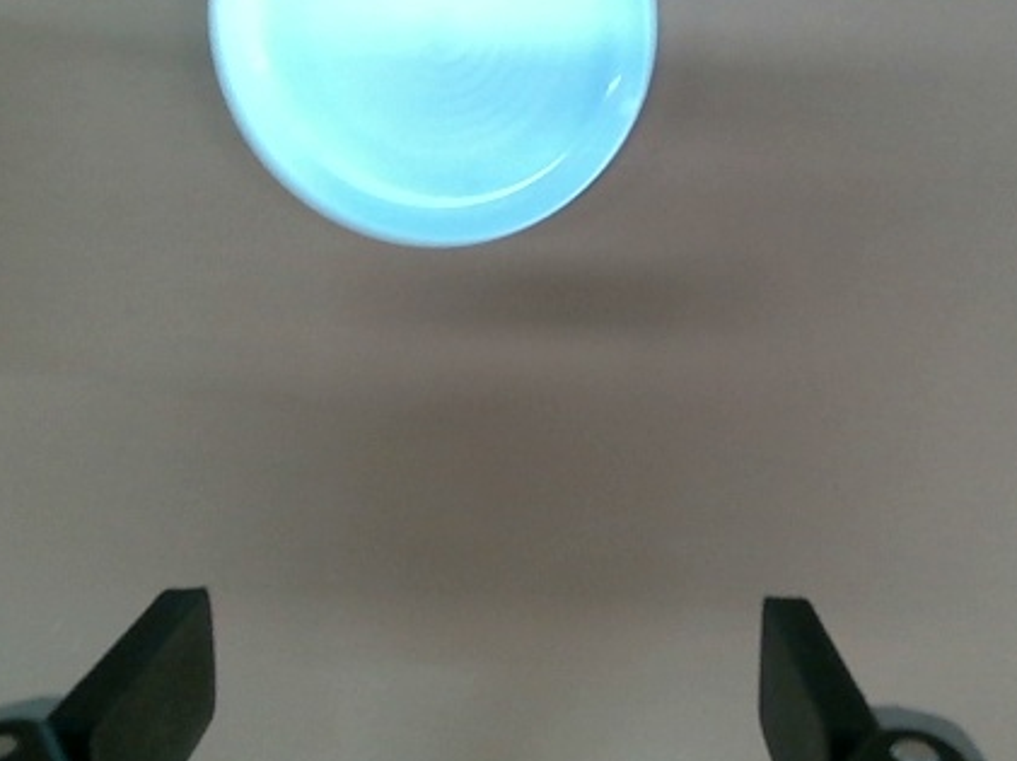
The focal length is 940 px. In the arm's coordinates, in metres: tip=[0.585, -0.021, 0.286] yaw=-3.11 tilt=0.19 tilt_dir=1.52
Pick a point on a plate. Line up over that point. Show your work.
Plate: at (433, 18)
Going straight down, the gripper lands at: (536, 223)
Error right in the image ≈ -0.043 m
Error up in the image ≈ 0.092 m
Image right, in the arm's axes = (cos(yaw), sin(yaw)) = (cos(-3.11), sin(-3.11)) = (-1.000, -0.032)
Image up, in the arm's axes = (-sin(yaw), cos(yaw)) = (0.032, -1.000)
Move = error right × image right + error up × image up = -0.043 × (-1.000, -0.032) + 0.092 × (0.032, -1.000) = (0.046, -0.091) m
Goal = tip + move = (0.585, -0.021) + (0.046, -0.091) = (0.631, -0.112) m
Length of the move = √(0.046² + (-0.091)²) = 0.102 m
Lined up before moving (within 0.02 m)? 0.102 ≥ 0.02, so no
